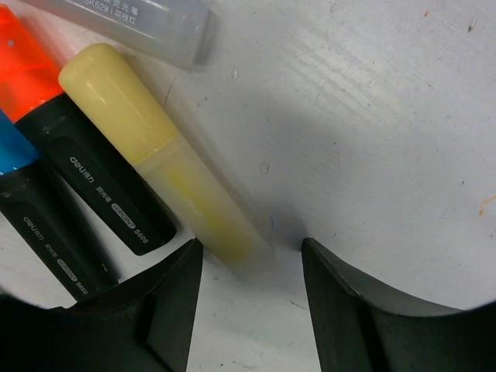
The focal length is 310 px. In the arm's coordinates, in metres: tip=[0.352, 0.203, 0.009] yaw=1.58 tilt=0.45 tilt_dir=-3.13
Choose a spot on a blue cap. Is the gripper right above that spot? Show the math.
Blue cap: at (18, 154)
Where the gripper would land: (251, 227)
Offset right in the image ≈ -0.093 m
Offset up in the image ≈ 0.042 m
Image right, in the arm's axes = (cos(yaw), sin(yaw)) = (cos(1.58), sin(1.58)) = (-0.009, 1.000)
Image up, in the arm's axes = (-sin(yaw), cos(yaw)) = (-1.000, -0.009)
Move = offset right · image right + offset up · image up = -0.093 · (-0.009, 1.000) + 0.042 · (-1.000, -0.009) = (-0.041, -0.093) m
New position = tip + move = (0.352, 0.203) + (-0.041, -0.093) = (0.311, 0.110) m
Length of the move = √((-0.041)² + (-0.093)²) = 0.102 m
Lined up (within 0.02 m)? 0.102 ≥ 0.02, so no
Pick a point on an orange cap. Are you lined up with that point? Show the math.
Orange cap: at (28, 73)
Where the gripper would land: (251, 227)
Offset right in the image ≈ -0.077 m
Offset up in the image ≈ 0.072 m
Image right, in the arm's axes = (cos(yaw), sin(yaw)) = (cos(1.58), sin(1.58)) = (-0.009, 1.000)
Image up, in the arm's axes = (-sin(yaw), cos(yaw)) = (-1.000, -0.009)
Move = offset right · image right + offset up · image up = -0.077 · (-0.009, 1.000) + 0.072 · (-1.000, -0.009) = (-0.071, -0.078) m
New position = tip + move = (0.352, 0.203) + (-0.071, -0.078) = (0.281, 0.125) m
Length of the move = √((-0.071)² + (-0.078)²) = 0.105 m
Lined up (within 0.02 m)? 0.105 ≥ 0.02, so no
